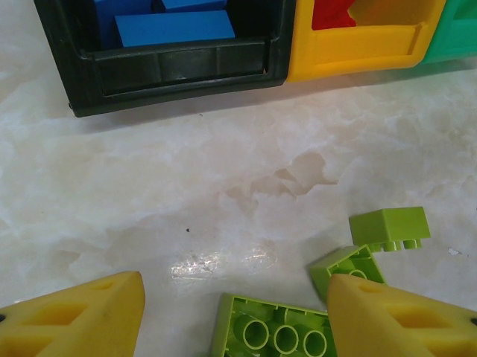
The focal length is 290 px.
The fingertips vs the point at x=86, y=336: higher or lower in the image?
Higher
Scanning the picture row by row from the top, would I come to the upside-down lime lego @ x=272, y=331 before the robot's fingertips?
No
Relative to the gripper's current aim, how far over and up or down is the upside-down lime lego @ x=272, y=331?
Right: 1.8 centimeters; down: 5.8 centimeters
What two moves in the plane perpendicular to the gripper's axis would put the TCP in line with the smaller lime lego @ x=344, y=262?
Right: 6.2 centimeters; down: 4.3 centimeters
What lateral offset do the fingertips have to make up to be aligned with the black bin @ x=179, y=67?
Left: 2.9 centimeters
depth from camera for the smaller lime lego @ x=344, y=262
16.7 centimeters
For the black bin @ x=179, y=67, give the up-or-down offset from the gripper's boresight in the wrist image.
Up: 5.9 centimeters
